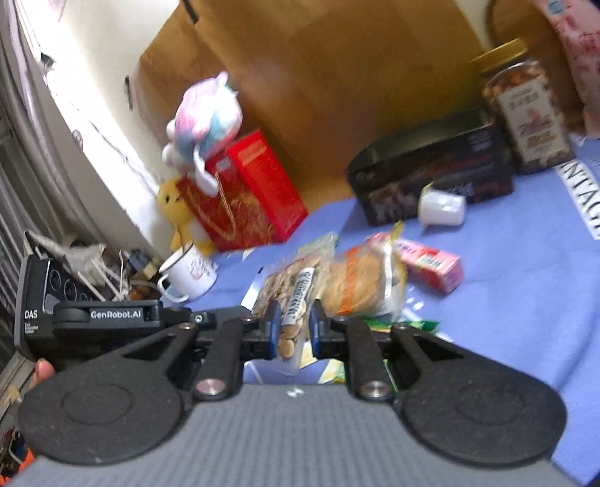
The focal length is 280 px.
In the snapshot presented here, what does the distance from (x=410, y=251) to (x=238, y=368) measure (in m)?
0.209

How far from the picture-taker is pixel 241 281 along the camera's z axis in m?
0.434

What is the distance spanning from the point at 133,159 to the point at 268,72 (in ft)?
1.844

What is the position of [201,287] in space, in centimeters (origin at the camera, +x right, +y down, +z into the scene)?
(-16.8, 8.8, 49.6)

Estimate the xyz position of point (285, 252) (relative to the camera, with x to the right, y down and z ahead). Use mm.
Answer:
(-10, 19, 443)

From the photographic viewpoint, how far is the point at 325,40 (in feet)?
1.135

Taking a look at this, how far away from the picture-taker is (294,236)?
0.484 metres

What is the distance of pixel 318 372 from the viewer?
20.8 centimetres

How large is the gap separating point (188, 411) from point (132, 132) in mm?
885

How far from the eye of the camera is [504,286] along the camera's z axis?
156 millimetres

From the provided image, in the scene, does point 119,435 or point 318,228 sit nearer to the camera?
point 119,435

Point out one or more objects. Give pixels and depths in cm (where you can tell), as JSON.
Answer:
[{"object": "pink box", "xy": [431, 262], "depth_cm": 20.6}, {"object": "small white cup", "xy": [443, 208], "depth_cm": 25.4}, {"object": "white mug", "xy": [191, 273], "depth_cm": 48.8}, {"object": "orange packet", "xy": [363, 281]}, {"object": "nut jar", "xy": [532, 112]}]

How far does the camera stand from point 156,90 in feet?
1.835

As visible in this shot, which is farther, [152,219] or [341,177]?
[152,219]

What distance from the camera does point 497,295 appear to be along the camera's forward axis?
0.512 feet

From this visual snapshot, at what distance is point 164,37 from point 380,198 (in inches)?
22.58

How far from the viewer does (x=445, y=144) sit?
0.826ft

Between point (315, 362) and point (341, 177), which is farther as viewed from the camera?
point (341, 177)
